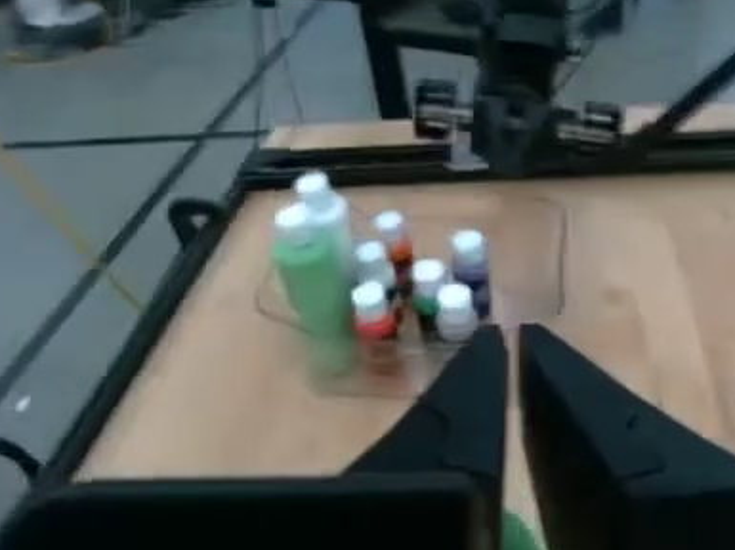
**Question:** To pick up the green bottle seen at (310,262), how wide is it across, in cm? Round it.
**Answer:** approximately 5cm

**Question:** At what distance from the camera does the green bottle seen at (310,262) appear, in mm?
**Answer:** approximately 498mm

